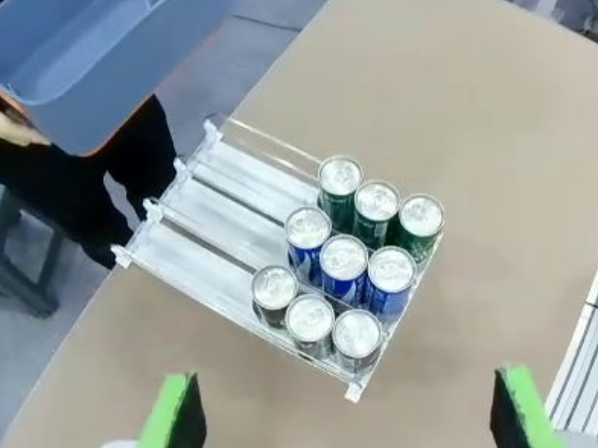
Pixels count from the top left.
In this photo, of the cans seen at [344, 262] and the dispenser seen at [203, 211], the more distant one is the dispenser.
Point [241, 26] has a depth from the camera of 218 centimetres.
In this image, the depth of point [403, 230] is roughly 60 centimetres.
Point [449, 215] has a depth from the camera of 75 centimetres.
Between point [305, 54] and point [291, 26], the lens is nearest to point [305, 54].
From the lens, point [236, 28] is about 218 centimetres away.
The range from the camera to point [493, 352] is 66 centimetres.
